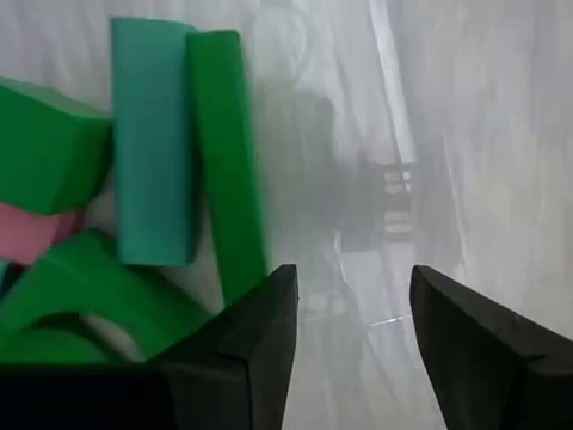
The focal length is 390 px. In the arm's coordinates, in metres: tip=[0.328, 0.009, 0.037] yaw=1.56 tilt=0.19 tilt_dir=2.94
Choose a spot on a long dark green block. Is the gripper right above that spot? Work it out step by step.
Long dark green block: at (222, 155)
Where the gripper would land: (341, 246)
Gap right in the picture ~ -0.037 m
Gap up in the picture ~ 0.035 m
Picture right, in the arm's axes = (cos(yaw), sin(yaw)) = (cos(1.56), sin(1.56)) = (0.011, 1.000)
Picture up, in the arm's axes = (-sin(yaw), cos(yaw)) = (-1.000, 0.011)
Move = gap right * picture right + gap up * picture up = -0.037 * (0.011, 1.000) + 0.035 * (-1.000, 0.011) = (-0.035, -0.037) m
New position = tip + move = (0.328, 0.009) + (-0.035, -0.037) = (0.293, -0.028) m
Length of the move = sqrt((-0.035)**2 + (-0.037)**2) = 0.051 m
Lined up (within 0.02 m)? 0.051 >= 0.02, so no
